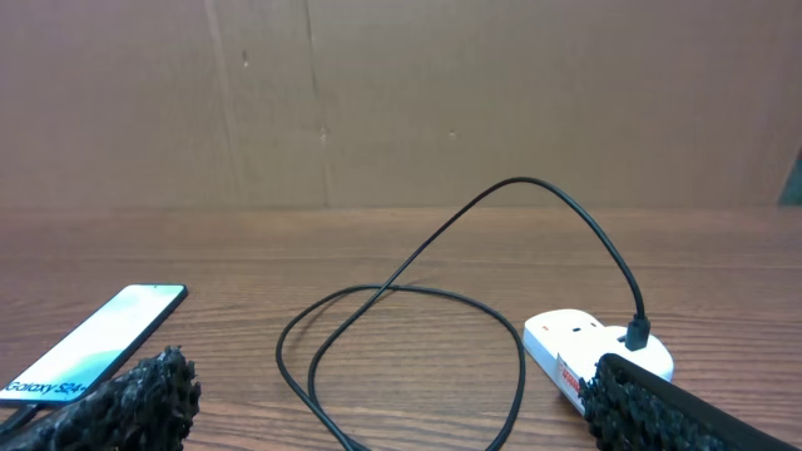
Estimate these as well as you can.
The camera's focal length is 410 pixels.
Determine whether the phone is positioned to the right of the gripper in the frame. No
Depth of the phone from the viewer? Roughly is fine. 360 millimetres
